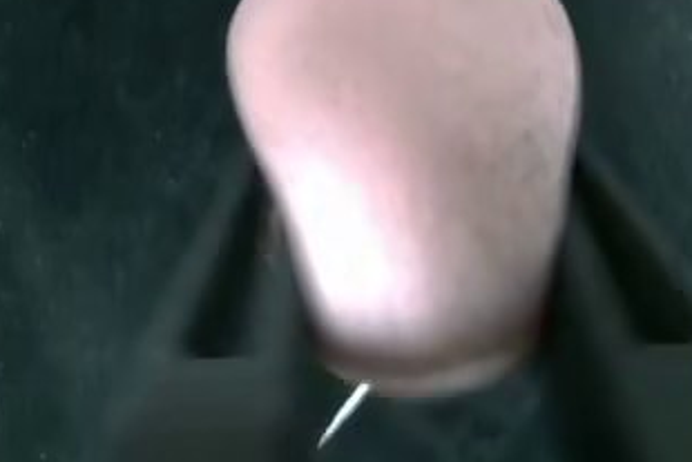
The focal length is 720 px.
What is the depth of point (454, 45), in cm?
8.9
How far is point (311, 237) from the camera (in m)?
0.085
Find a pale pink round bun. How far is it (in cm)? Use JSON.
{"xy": [402, 59], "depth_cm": 8.6}
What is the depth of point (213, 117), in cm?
14.4
